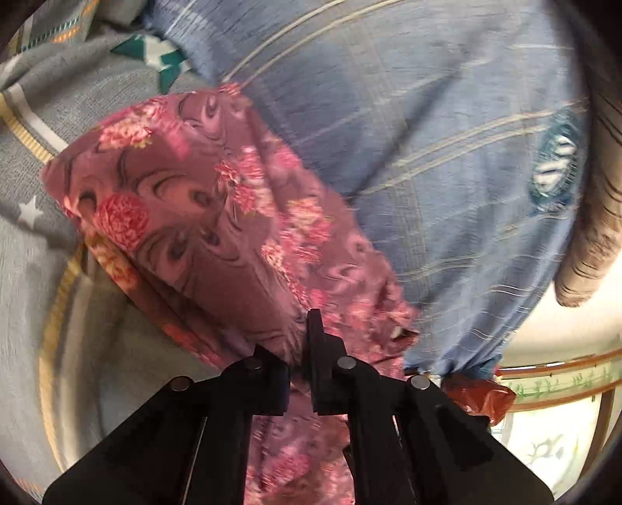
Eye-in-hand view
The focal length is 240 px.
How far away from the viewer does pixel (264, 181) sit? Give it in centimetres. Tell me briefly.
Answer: I'd estimate 15.2 cm.
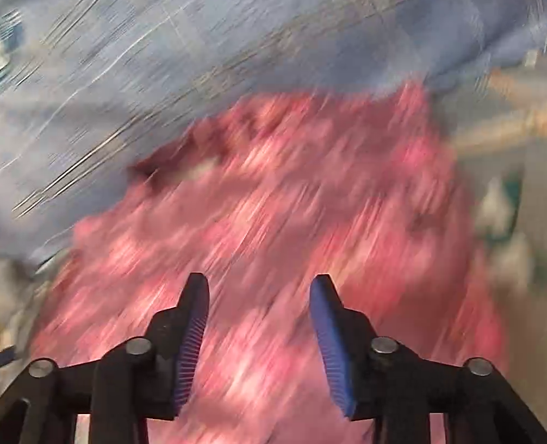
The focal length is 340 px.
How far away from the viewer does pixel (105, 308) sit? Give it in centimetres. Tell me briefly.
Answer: I'd estimate 26.8 cm.
